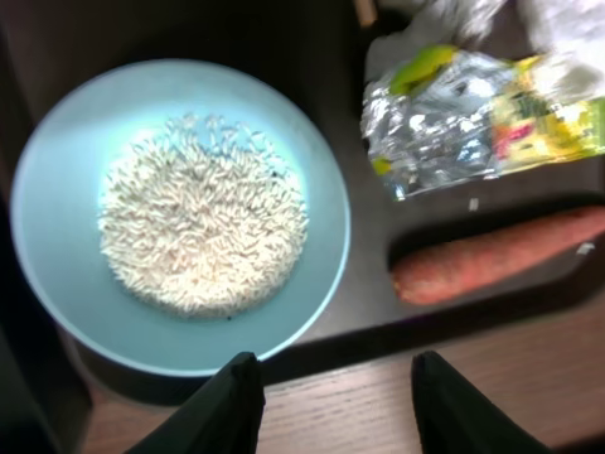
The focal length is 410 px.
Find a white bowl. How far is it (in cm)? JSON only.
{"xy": [179, 216], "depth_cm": 18.4}
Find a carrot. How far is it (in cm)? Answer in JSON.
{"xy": [501, 252], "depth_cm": 20.0}
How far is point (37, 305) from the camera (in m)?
0.185
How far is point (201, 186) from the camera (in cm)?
18.2
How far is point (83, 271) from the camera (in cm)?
16.6
